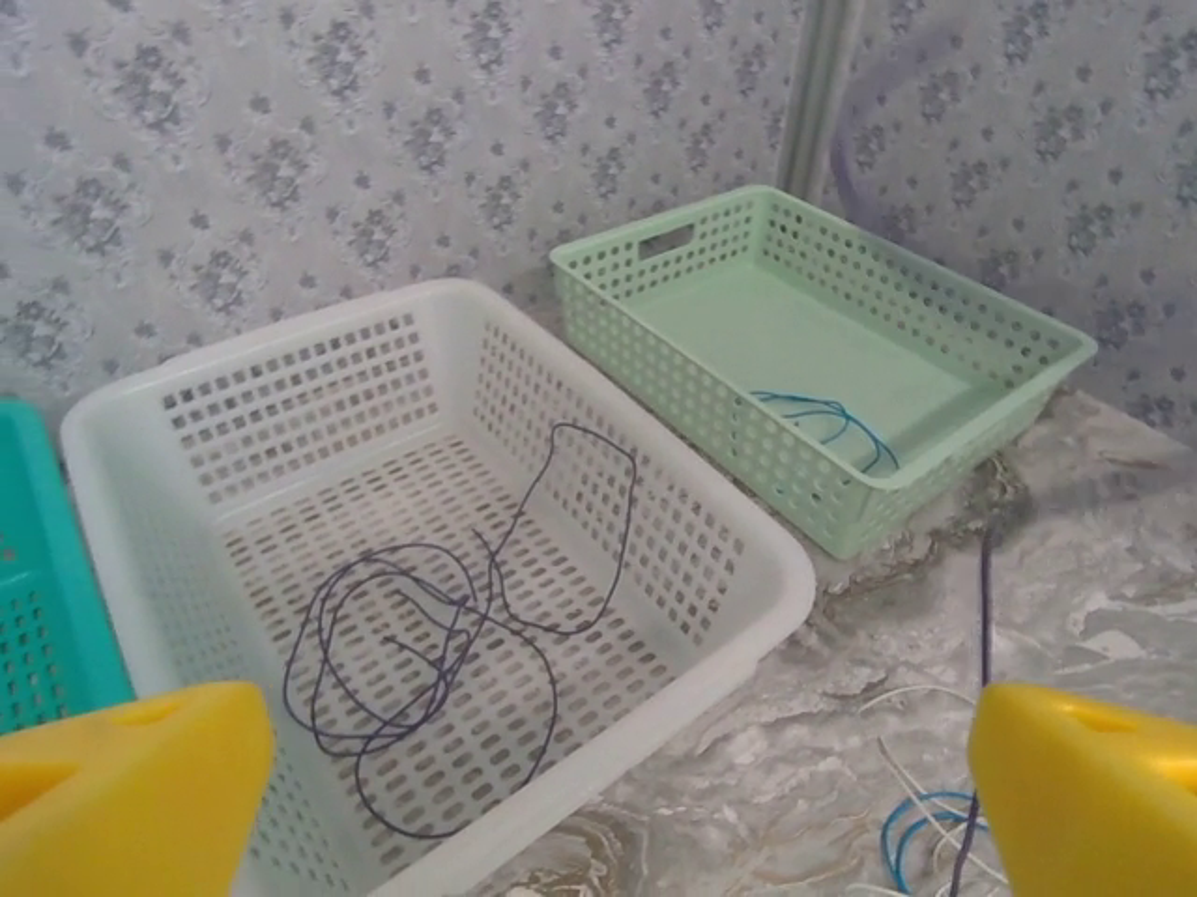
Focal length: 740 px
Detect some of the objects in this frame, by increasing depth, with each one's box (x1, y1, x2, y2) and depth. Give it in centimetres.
- teal plastic basket: [0, 400, 133, 734], 39.8 cm
- dark purple wire: [282, 422, 638, 839], 42.2 cm
- white plastic basket: [64, 280, 814, 897], 46.7 cm
- light green plastic basket: [552, 187, 1096, 557], 67.9 cm

